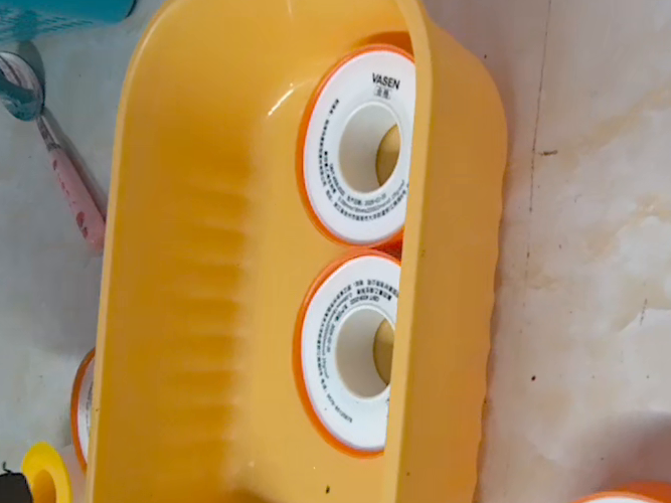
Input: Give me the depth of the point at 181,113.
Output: 32.5 cm, roughly.
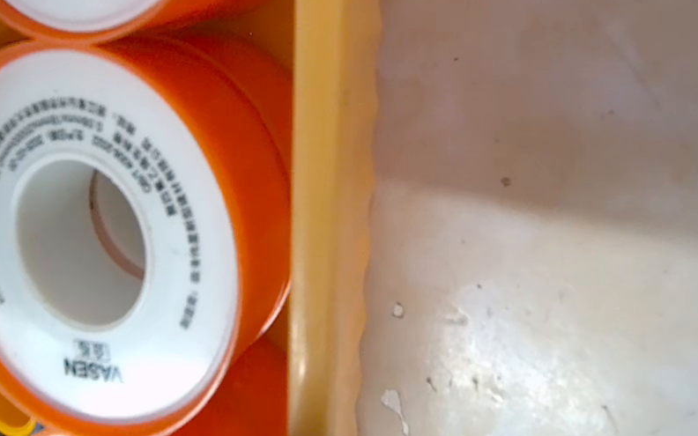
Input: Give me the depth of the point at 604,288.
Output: 13.2 cm, roughly.
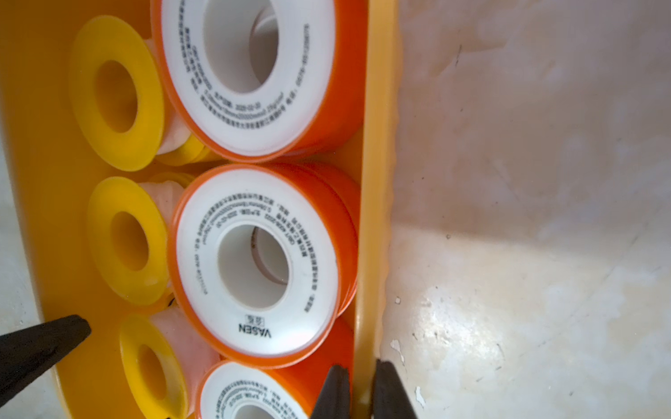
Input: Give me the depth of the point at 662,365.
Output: 10.5 cm, roughly.
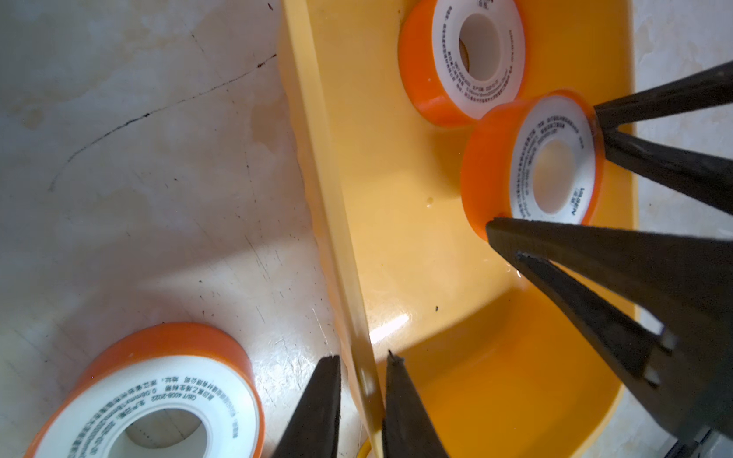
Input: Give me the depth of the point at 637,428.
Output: 35.3 cm, roughly.
